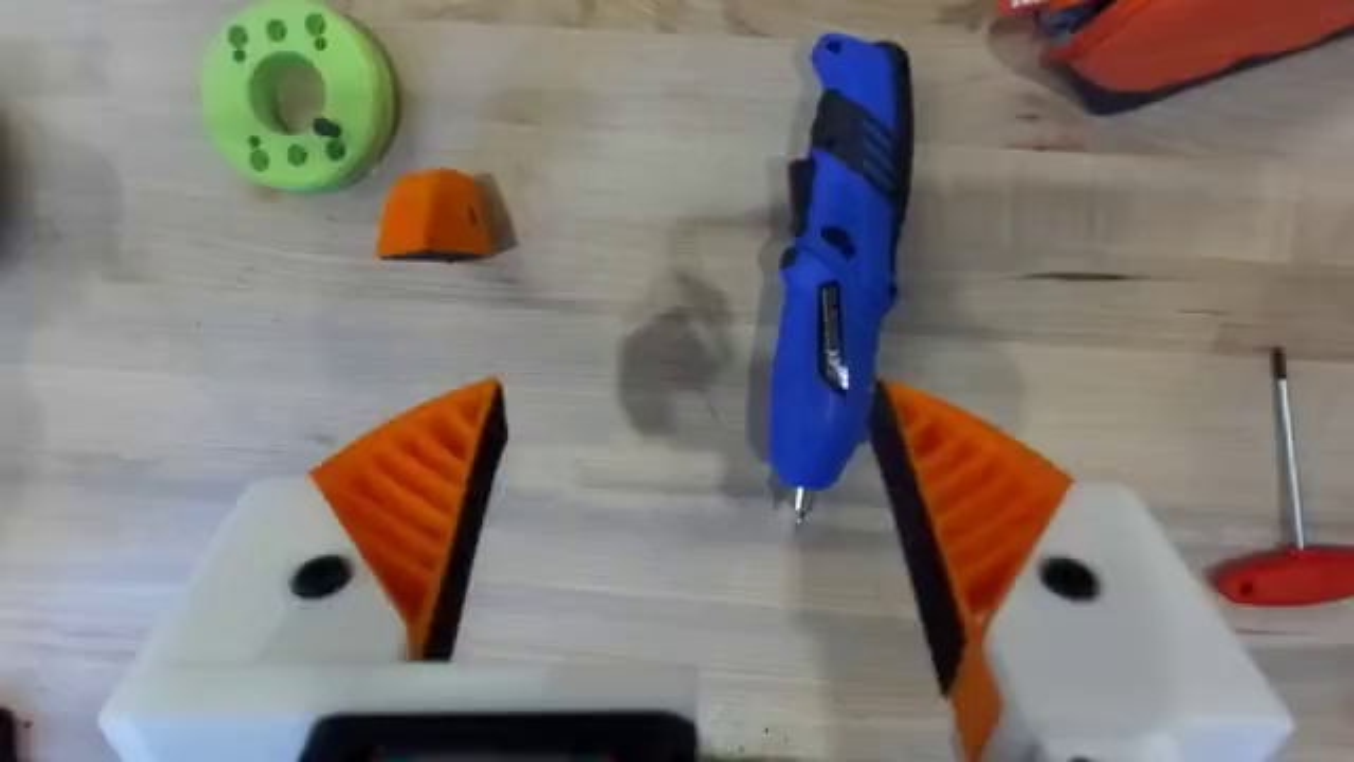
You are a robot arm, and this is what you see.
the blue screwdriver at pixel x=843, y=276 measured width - 5.3 cm.
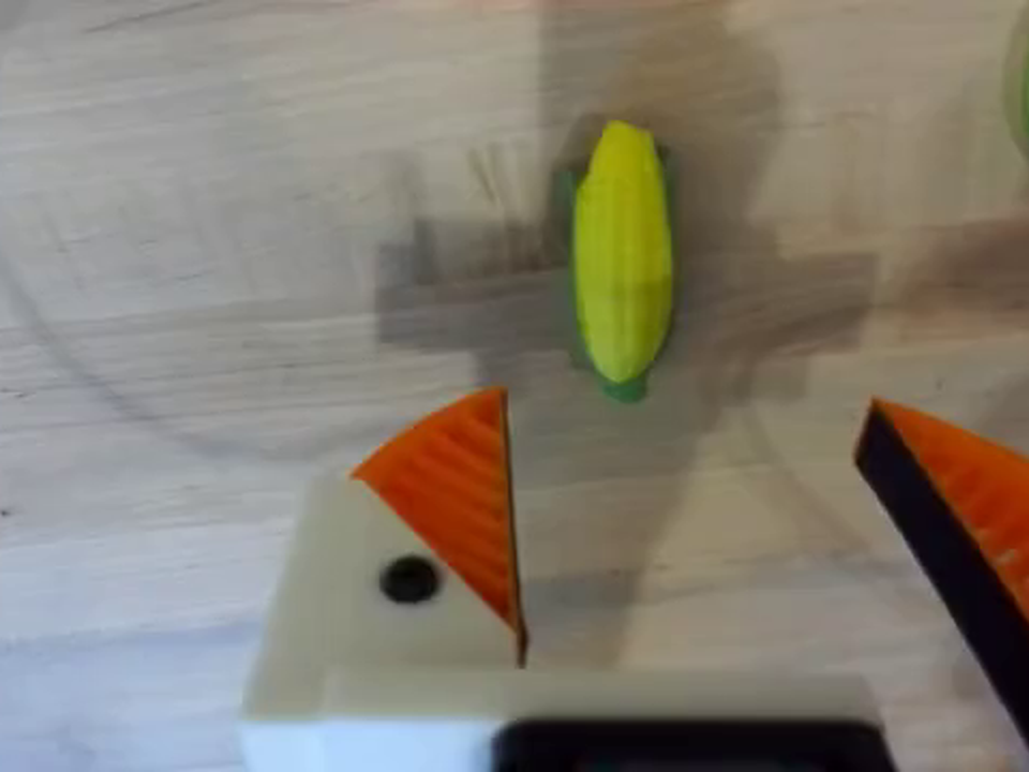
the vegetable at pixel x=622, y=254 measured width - 3.4 cm.
